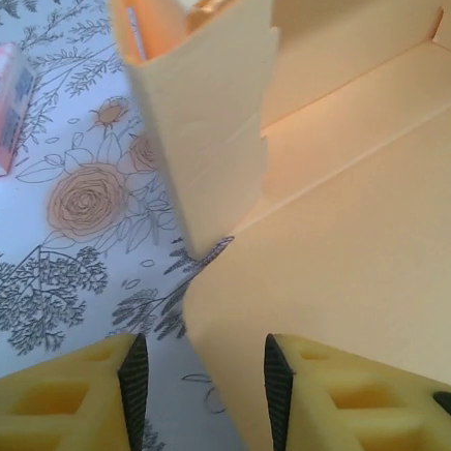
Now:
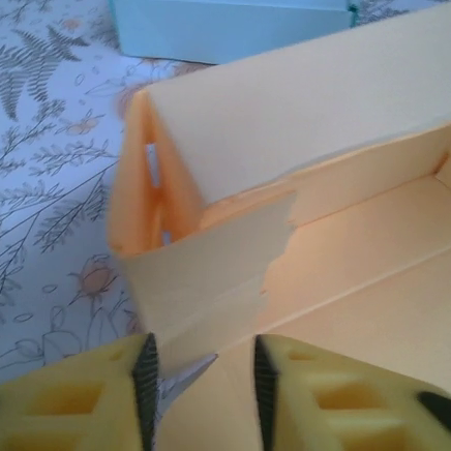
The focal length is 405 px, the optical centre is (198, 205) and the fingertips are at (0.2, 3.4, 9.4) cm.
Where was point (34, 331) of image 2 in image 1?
[59, 149]
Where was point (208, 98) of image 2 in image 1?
out of view
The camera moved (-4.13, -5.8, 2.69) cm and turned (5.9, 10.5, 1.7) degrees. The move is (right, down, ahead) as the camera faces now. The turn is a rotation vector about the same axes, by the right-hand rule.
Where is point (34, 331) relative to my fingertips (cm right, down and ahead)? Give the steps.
Same point in image 1: (59, 149)
Lens distortion: small
Corrected for the turn = (59, 149) rotated by (-5.9, -10.5, -1.7) degrees = (-30, 194)
Parallax in y = 194 - 331 = -137 px
Pixels from centre = 194 - 205 = -11 px
Depth = (focal length · move down - pixels from centre · move ahead) / parallax = (405 · (-5.8) - (-11) · 2.69) / (-137) = (-2349 - (-29.59)) / (-137) = -2319.41 / (-137) = 16.9 cm
Right of the camera = (x - centre x) · depth / focal length = (34 - 198) · 16.9 / 405 = -6.8 cm
Down from the camera = (y - centre y) · depth / focal length = (331 - 205) · 16.9 / 405 = 5.3 cm
From the fingertips = (right, down, depth) - fingertips = (-6.8, 5.3, 16.9) - (0.2, 3.4, 9.4) = (-7.0, 1.9, 7.5) cm
Would closing now pinch that exact spot? no
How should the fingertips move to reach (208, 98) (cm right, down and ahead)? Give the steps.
Same point in image 1: out of view, so can't triangulate
Depth by eye ≈ 9.9 cm
Right of the camera = (x - centre x) · depth / focal length = (208 - 198) · 9.9 / 405 = 0.2 cm
Down from the camera = (y - centre y) · depth / focal length = (98 - 205) · 9.9 / 405 = -2.6 cm
From the fingertips = (right, down, depth) - fingertips = (0.2, -2.6, 9.9) - (0.2, 3.4, 9.4) = (0.0, -6.0, 0.5) cm
Would closing now pinch that exact spot? no
